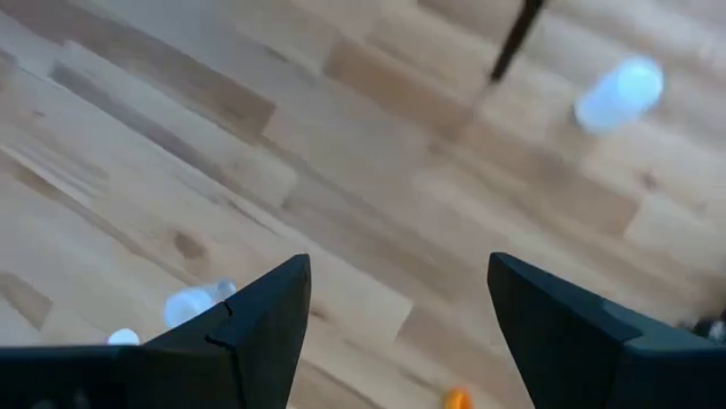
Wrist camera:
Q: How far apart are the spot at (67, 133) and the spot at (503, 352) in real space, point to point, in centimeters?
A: ~45.7 cm.
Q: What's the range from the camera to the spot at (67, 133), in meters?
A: ~0.362 m.
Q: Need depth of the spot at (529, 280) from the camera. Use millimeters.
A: ~85 mm.
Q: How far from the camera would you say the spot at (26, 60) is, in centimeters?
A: ~37.3 cm.
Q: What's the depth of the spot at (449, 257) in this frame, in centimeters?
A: ~30.8 cm.
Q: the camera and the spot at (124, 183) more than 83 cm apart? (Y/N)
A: N.
